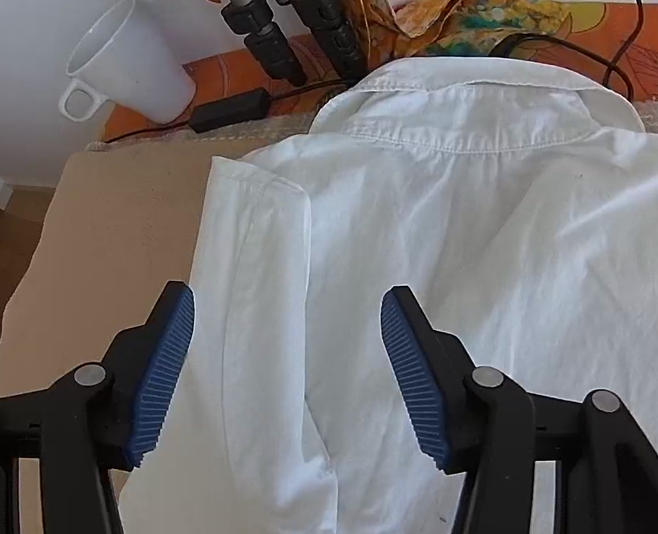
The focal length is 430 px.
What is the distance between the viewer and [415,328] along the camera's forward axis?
0.324 ft

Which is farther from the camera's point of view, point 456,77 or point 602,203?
point 456,77

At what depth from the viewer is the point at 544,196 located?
6.22 inches

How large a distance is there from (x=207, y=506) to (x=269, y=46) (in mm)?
261

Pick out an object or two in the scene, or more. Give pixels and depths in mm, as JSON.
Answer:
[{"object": "white mug", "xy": [128, 72], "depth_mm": 271}, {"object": "collar", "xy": [475, 88], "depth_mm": 190}, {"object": "folded sleeve panel", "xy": [260, 301], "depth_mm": 202}]

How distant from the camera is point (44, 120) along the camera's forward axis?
573mm

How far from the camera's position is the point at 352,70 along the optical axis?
0.769 feet

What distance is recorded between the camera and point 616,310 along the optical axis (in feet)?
0.441

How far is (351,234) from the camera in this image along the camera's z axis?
0.194 meters

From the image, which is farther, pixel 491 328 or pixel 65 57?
pixel 65 57

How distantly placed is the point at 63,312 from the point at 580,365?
34.1cm

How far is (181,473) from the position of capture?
18.6 cm

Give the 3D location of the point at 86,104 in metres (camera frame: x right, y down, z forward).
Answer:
(-0.191, -0.122, 0.278)

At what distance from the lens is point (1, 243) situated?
1121 mm

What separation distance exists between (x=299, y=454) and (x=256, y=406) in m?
0.032

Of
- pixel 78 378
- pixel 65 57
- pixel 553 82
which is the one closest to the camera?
pixel 78 378

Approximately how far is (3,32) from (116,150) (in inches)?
9.98

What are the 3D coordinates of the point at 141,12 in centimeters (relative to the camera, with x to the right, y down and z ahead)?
(-14.1, -18.9, 25.9)
